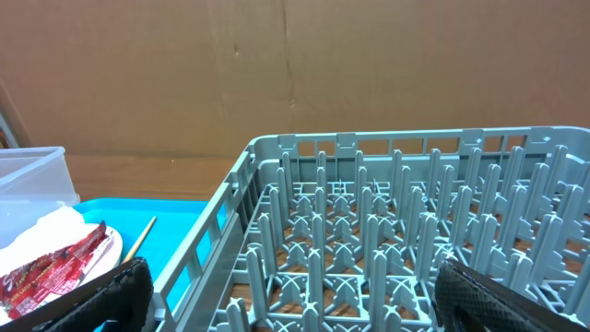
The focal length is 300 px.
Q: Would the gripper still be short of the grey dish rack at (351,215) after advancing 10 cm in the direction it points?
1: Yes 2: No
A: 1
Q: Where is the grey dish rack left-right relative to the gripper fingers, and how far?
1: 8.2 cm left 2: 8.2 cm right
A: 2
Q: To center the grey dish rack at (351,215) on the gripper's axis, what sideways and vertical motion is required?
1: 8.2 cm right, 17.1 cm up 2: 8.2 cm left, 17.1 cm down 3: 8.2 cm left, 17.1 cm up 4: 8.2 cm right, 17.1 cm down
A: 4
